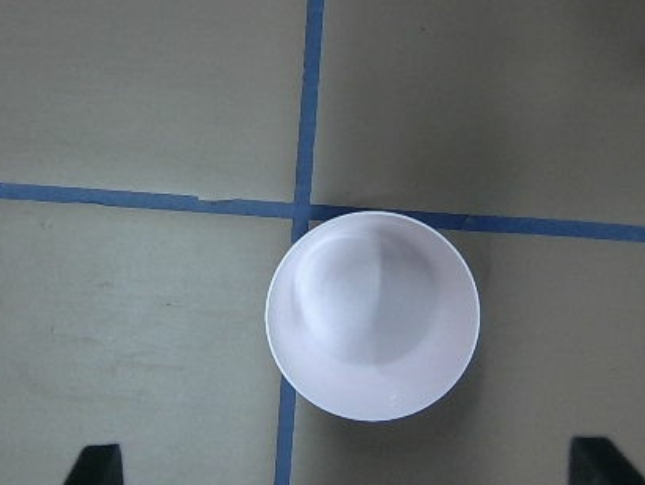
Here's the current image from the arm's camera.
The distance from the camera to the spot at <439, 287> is 44 centimeters.
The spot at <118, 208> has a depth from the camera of 45 centimeters.
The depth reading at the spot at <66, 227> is 45 centimeters.
